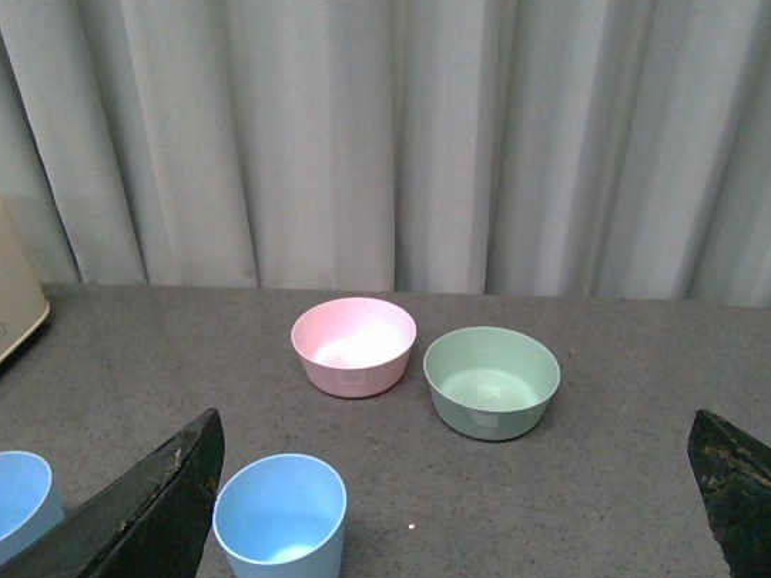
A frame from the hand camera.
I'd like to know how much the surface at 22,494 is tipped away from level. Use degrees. 75
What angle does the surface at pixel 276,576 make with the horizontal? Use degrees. 85
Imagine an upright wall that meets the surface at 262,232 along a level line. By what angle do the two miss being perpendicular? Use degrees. 88
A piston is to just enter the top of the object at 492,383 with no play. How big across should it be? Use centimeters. 11.1
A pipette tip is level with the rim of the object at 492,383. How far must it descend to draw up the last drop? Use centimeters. 4.1
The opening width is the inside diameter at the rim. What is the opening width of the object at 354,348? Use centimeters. 11.3
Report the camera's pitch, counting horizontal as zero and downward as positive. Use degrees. 29
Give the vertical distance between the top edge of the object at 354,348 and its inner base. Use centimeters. 4.2
